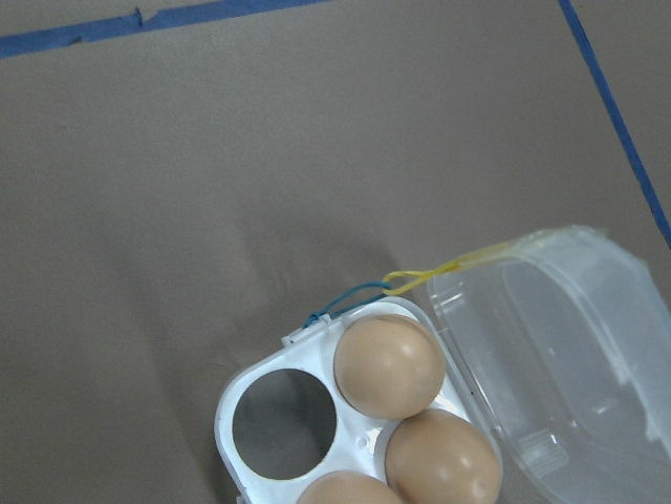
required jaw opening for one of the eggs ... 1.7 inches.
